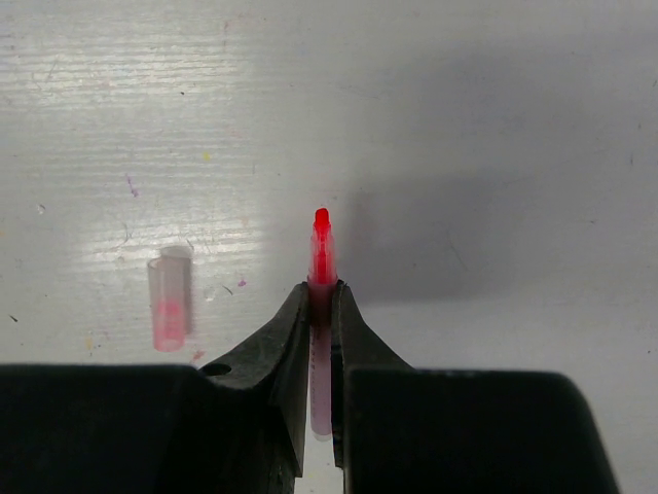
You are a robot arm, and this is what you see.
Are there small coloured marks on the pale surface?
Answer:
Yes, the pale surface has small coloured marks on it.
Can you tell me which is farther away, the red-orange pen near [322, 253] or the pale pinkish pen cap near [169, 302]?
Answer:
The pale pinkish pen cap
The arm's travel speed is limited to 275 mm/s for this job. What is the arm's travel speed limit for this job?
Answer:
275 mm/s
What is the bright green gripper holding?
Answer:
The gripper is black; it holds a marker.
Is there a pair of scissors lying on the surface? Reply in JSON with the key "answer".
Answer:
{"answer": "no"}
